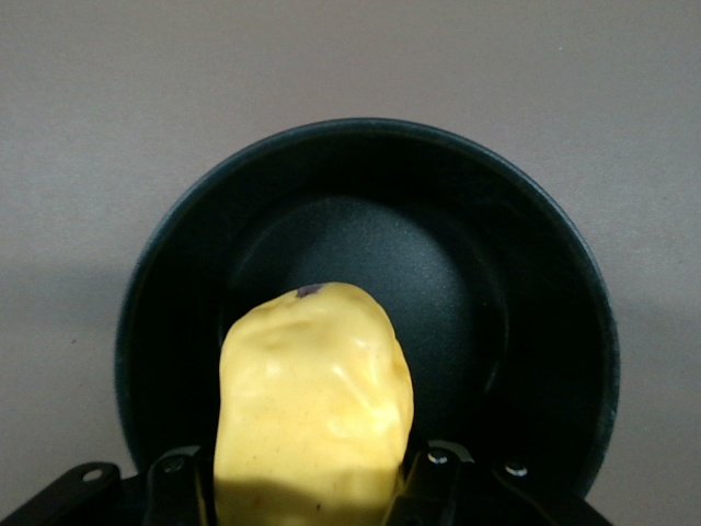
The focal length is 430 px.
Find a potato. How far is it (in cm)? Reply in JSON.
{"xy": [315, 407], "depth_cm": 10.4}
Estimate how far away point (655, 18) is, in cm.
22.3
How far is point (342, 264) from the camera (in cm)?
22.4
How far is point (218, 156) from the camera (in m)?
0.23
